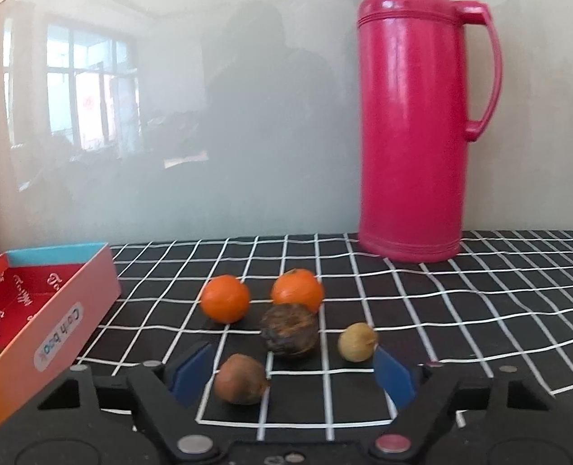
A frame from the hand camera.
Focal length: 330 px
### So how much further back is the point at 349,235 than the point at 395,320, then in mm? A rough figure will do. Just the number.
183

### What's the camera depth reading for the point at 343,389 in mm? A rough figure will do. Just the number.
191

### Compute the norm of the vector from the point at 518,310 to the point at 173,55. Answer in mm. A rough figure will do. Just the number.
519

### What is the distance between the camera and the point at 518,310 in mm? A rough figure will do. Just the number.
249

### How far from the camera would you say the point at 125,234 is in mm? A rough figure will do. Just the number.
500

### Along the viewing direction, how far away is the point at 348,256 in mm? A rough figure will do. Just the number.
377

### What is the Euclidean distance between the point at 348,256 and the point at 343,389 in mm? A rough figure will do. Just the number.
203

